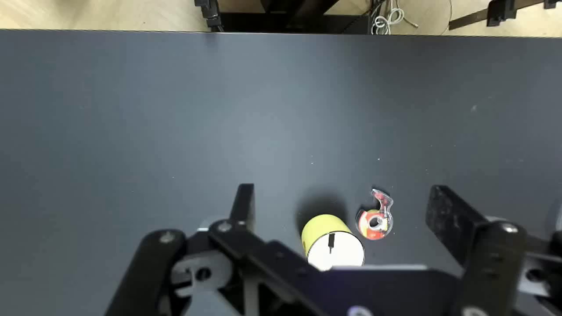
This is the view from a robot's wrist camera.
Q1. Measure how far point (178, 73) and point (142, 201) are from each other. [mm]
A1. 225

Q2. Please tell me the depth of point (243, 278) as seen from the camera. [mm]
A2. 98

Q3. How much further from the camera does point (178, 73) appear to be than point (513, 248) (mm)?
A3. 414

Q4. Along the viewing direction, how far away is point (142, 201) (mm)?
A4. 550

